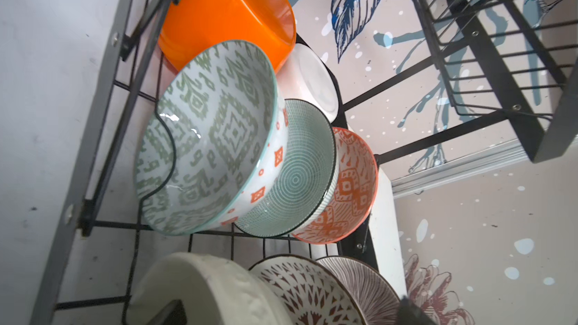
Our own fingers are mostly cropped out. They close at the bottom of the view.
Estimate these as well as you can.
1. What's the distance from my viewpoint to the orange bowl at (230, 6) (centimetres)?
18.7
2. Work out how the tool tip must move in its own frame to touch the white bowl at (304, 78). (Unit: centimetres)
right 2.0, up 6.1, forward 22.5
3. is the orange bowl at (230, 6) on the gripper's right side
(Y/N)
N
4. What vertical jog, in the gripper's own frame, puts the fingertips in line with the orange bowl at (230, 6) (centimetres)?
up 11.8
